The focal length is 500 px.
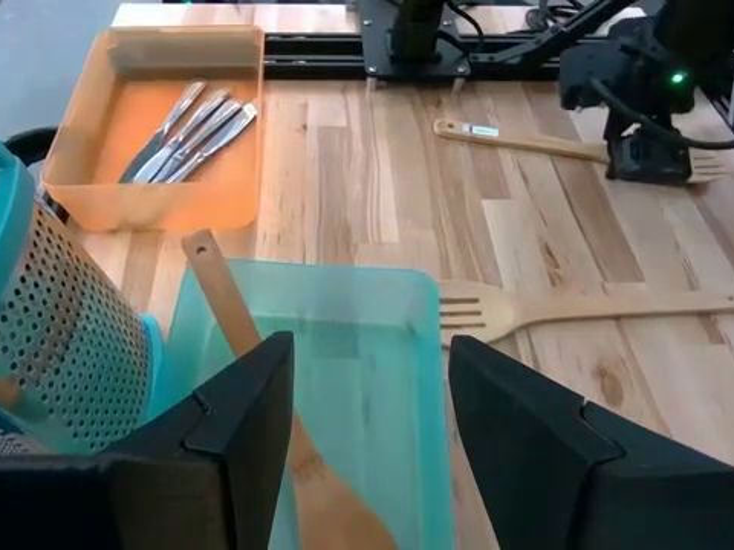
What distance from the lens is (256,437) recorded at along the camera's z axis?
0.232 ft

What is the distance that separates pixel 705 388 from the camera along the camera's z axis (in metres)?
0.408

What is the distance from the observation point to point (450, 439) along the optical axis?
0.369 metres

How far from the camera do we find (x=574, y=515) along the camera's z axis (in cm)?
6.4

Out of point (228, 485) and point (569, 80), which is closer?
point (228, 485)

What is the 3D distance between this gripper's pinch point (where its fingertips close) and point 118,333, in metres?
0.258

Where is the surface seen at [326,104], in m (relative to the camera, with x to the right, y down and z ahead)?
(-0.049, -0.203, 0.588)

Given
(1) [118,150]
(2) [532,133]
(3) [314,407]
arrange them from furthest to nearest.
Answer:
(2) [532,133], (1) [118,150], (3) [314,407]

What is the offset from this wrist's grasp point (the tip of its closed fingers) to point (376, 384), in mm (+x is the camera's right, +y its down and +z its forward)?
(5, 65, 279)

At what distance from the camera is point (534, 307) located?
1.430 feet

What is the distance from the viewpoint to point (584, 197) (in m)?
0.523

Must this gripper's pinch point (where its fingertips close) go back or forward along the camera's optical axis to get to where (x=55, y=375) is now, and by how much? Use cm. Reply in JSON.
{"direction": "forward", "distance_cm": 13.1}

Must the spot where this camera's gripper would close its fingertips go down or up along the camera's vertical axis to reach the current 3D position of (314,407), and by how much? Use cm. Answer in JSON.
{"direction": "down", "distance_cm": 8.1}

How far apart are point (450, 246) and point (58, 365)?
1.113 feet

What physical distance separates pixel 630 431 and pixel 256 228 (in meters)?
0.434

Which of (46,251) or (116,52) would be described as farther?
(116,52)

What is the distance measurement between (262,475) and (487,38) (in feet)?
2.295

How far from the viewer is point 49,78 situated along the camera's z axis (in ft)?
6.405

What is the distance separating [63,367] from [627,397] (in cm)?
39.5

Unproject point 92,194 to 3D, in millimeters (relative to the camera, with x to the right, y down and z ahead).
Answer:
(-238, -70, 411)

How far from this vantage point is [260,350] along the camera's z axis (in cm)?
9.3

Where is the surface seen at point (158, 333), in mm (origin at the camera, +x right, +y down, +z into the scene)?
(-164, 46, 377)

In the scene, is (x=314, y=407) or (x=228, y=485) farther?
(x=314, y=407)

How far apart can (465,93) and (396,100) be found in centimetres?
8.6

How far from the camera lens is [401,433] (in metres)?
0.368

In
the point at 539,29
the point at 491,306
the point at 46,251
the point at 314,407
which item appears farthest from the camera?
the point at 539,29

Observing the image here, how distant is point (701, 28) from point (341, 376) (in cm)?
39.2
